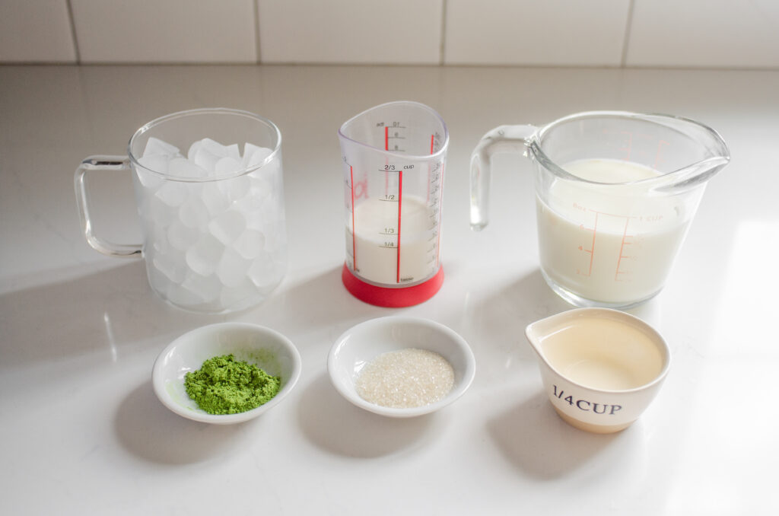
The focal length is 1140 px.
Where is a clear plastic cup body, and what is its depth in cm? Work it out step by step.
Position in the image: (393, 194)
Endpoints: (392, 288), (395, 102)
Apparent size = √((395 − 392)² + (288 − 102)²) = 186 px
Physical size ≈ 10.8 cm
Depth = focal length × physical size / apparent size = 1140 × 10.8 / 186 = 66.2 cm
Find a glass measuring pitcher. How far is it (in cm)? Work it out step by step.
Position in the image: (606, 198)
Endpoints: (471, 205), (702, 191)
Apparent size = √((702 − 471)² + (205 − 191)²) = 231 px
Physical size ≈ 13.4 cm
Depth = focal length × physical size / apparent size = 1140 × 13.4 / 231 = 66.1 cm
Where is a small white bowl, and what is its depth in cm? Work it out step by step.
Position in the image: (222, 345)
Endpoints: (152, 379), (297, 351)
Apparent size = √((297 − 152)² + (379 − 351)²) = 148 px
Physical size ≈ 8.0 cm
Depth = focal length × physical size / apparent size = 1140 × 8.0 / 148 = 61.6 cm
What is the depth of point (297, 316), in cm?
67.0
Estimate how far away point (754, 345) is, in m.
0.649
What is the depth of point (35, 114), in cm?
86.8
